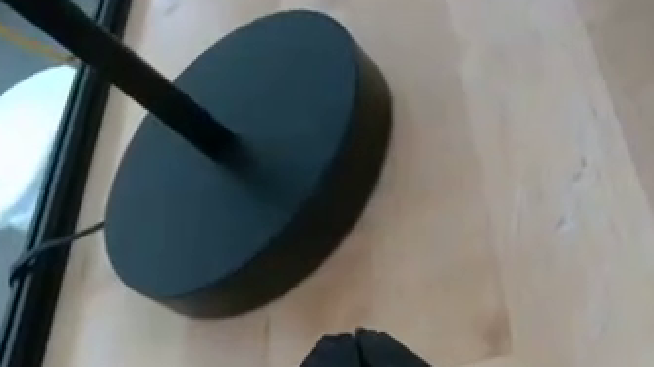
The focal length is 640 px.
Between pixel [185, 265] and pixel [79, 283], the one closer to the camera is pixel [185, 265].
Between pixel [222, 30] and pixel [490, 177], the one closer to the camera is pixel [490, 177].
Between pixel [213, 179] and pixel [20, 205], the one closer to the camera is pixel [213, 179].
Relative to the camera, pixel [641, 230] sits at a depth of 7.4 in.
